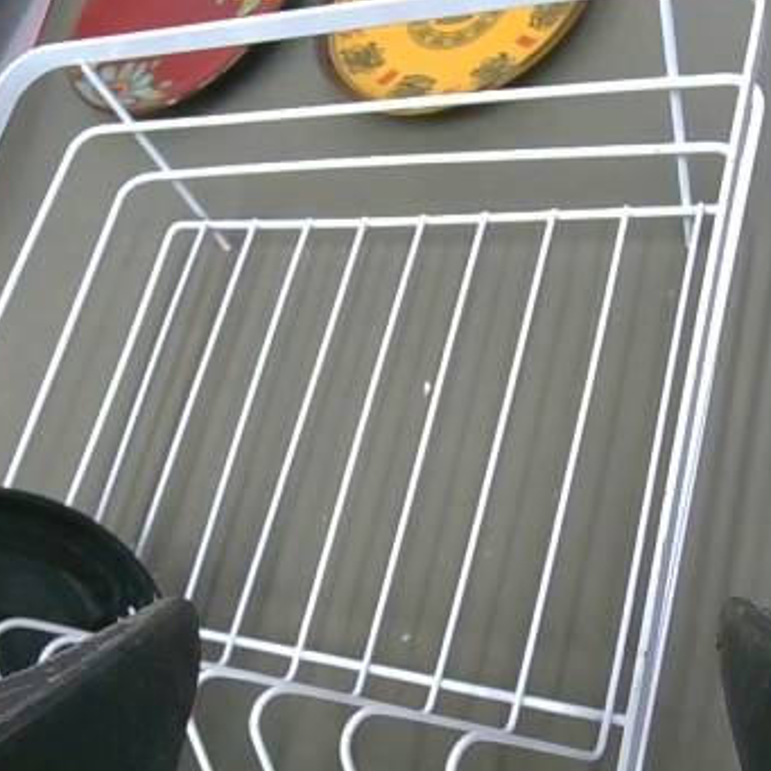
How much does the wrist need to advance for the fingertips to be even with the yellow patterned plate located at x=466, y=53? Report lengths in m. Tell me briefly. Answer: Close to 0.364 m.
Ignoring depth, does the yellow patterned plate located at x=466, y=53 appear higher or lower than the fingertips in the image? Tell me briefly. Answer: The yellow patterned plate located at x=466, y=53 is higher in the image.
